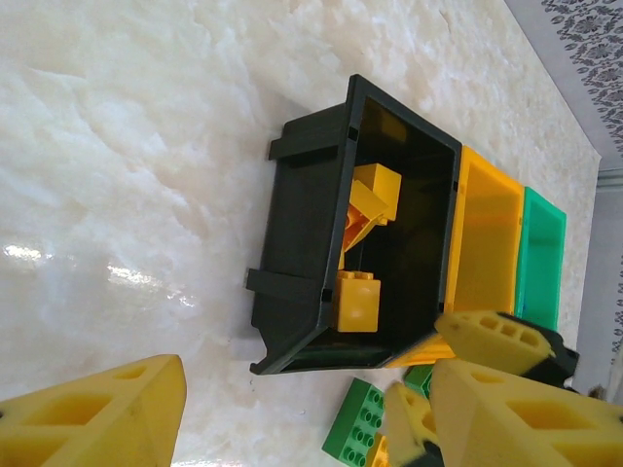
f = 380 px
From the camera's view, which side of the green brick at (358, 423), right or left, is nearer to the gripper?

left

Which of right or left would make the claim 'the green brick at (358, 423) isn't on the gripper's ___' a lie, judging by the camera view?

right

